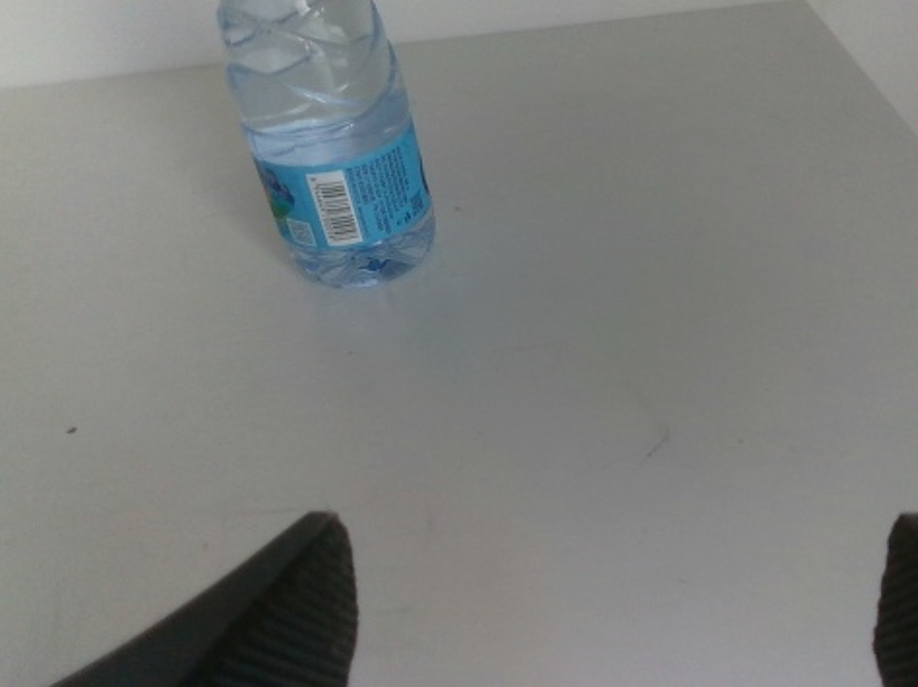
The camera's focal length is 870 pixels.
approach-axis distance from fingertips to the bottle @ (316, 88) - 23.9 cm
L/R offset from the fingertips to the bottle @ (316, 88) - Left by 10.3 cm
